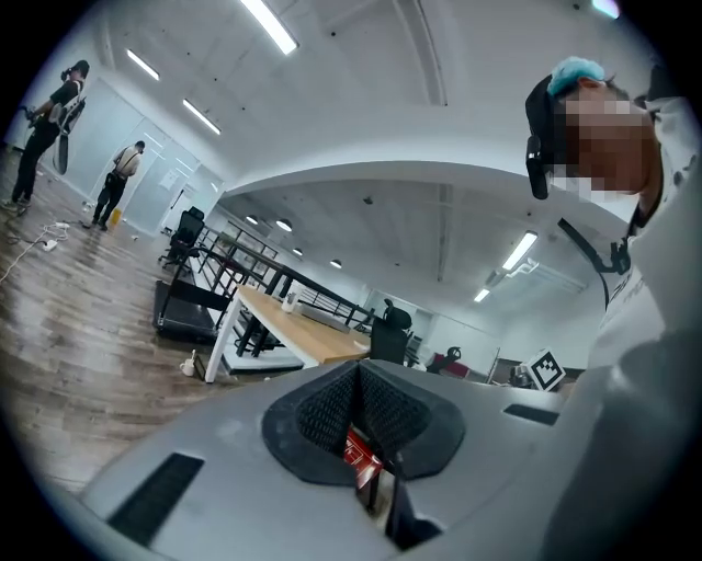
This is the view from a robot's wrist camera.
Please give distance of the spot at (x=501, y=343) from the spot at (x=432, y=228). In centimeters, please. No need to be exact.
448 centimeters
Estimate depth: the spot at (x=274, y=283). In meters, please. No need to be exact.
1.33 meters
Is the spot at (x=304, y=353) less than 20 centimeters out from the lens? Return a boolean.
False
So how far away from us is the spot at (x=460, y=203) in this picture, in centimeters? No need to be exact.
253 centimeters
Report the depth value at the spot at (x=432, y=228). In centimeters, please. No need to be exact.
347 centimeters
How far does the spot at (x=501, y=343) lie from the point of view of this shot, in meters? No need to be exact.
4.12 meters
